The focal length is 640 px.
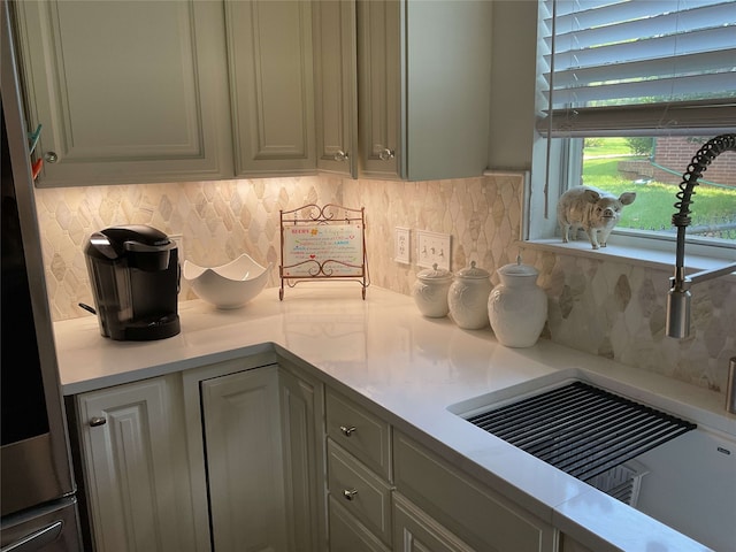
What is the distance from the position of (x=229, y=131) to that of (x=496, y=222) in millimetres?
838

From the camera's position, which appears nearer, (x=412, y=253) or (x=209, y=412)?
(x=209, y=412)

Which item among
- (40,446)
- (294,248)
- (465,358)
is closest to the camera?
(40,446)

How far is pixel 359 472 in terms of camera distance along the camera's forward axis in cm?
147

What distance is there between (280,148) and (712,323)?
1292mm

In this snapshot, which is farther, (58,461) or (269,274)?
(269,274)

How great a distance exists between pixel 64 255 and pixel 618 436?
5.40ft

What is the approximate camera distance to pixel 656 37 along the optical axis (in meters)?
1.40

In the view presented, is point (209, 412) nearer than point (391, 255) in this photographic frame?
Yes

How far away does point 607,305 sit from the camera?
5.07 feet

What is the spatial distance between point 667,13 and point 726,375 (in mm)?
779

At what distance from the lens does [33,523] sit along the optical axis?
125cm

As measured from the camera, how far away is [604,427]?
4.13ft

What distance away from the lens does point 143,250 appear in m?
1.70

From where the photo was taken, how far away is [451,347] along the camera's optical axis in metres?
1.65

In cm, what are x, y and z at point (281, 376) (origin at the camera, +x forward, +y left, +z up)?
(177, 24, -28)

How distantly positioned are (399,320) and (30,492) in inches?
41.4

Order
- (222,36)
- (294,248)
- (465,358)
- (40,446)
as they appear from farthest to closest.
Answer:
(294,248), (222,36), (465,358), (40,446)

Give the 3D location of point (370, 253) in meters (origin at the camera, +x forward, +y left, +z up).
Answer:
(2.33, -0.01, 0.08)

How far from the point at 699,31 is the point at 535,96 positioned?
16.9 inches

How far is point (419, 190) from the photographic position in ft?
6.79

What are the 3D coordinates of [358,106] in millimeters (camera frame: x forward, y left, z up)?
(1813, 28, 483)

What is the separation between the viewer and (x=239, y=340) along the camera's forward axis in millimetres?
1756
